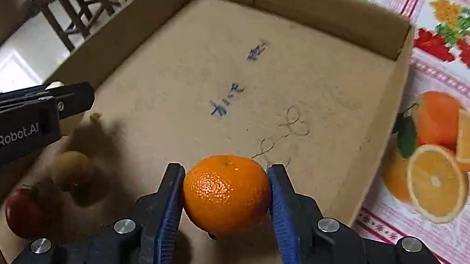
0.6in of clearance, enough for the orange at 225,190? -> nope
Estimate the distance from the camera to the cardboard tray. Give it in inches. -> 8.2in
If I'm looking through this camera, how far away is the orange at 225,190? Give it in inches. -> 3.9in
